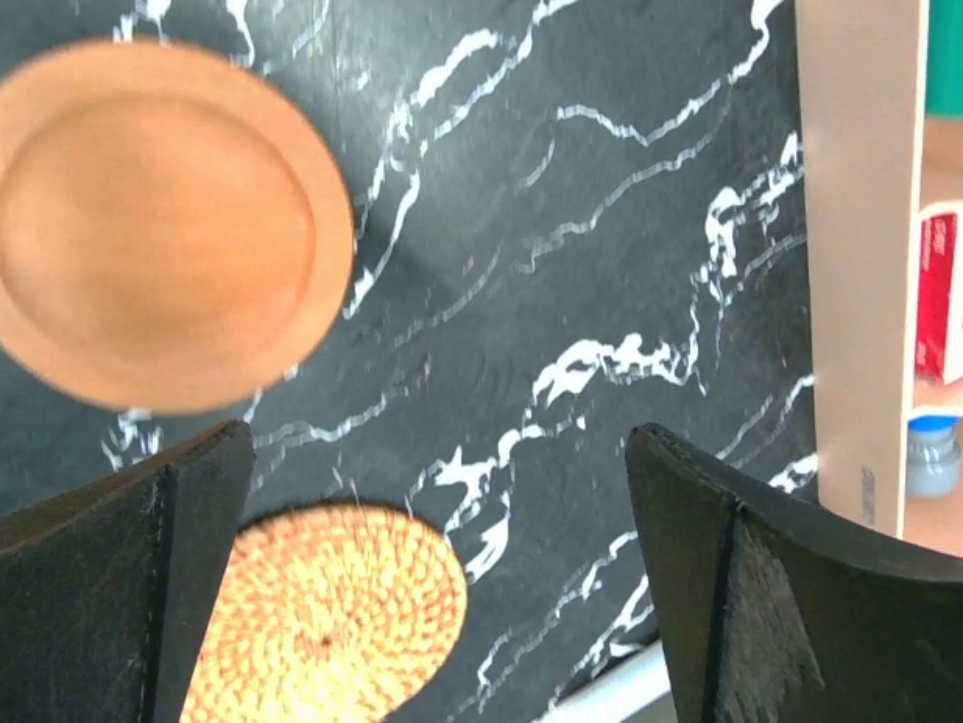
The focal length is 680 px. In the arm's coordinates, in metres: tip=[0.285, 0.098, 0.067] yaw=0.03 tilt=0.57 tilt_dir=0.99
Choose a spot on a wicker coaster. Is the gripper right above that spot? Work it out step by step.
Wicker coaster: at (343, 599)
Where the gripper would land: (373, 342)
Gap right in the image: about -0.017 m
Gap up in the image: about -0.092 m
Image right, in the arm's axes = (cos(yaw), sin(yaw)) = (cos(0.03), sin(0.03)) = (1.000, 0.030)
Image up, in the arm's axes = (-sin(yaw), cos(yaw)) = (-0.030, 1.000)
Move = gap right * image right + gap up * image up = -0.017 * (1.000, 0.030) + (-0.092) * (-0.030, 1.000) = (-0.014, -0.093) m
Target = tip + move = (0.285, 0.098) + (-0.014, -0.093) = (0.271, 0.005) m
Distance to move = sqrt((-0.014)^2 + (-0.093)^2) = 0.094 m
Lined up (within 0.02 m)? 0.094 >= 0.02, so no
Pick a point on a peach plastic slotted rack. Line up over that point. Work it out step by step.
Peach plastic slotted rack: at (903, 165)
Where the gripper would land: (373, 342)
Gap right in the image: about 0.150 m
Gap up in the image: about 0.049 m
Image right, in the arm's axes = (cos(yaw), sin(yaw)) = (cos(0.03), sin(0.03)) = (1.000, 0.030)
Image up, in the arm's axes = (-sin(yaw), cos(yaw)) = (-0.030, 1.000)
Move = gap right * image right + gap up * image up = 0.150 * (1.000, 0.030) + 0.049 * (-0.030, 1.000) = (0.149, 0.053) m
Target = tip + move = (0.285, 0.098) + (0.149, 0.053) = (0.434, 0.151) m
Distance to move = sqrt(0.149^2 + 0.053^2) = 0.158 m
Already lined up (within 0.02 m)? 0.158 >= 0.02, so no
